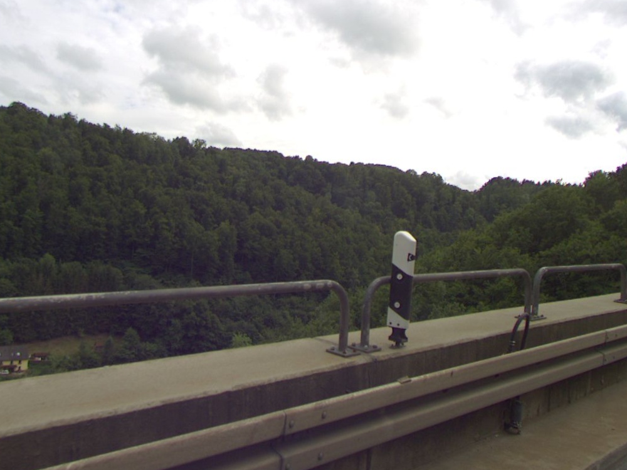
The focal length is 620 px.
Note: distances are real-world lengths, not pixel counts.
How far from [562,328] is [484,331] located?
267 feet

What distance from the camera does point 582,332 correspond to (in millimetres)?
5610

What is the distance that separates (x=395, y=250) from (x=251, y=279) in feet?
3.71

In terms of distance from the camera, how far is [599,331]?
18.1 feet

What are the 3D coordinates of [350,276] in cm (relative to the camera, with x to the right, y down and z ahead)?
(18, 21, 339)

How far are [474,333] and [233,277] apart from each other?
274 feet

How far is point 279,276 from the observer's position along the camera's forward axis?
3007 mm

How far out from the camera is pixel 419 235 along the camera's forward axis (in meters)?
3.79

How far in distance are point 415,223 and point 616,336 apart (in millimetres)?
3080

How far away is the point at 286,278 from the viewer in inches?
121

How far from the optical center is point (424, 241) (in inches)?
150

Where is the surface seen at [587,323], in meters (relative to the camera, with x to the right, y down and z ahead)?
(2.35, 0.74, 5.76)

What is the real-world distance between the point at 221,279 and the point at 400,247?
141 cm

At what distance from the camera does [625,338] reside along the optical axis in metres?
6.25

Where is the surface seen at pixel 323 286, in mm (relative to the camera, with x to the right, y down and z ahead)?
(42, 272, 3424)

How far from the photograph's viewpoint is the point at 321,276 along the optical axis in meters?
3.29

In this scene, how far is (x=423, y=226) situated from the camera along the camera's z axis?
3695 mm
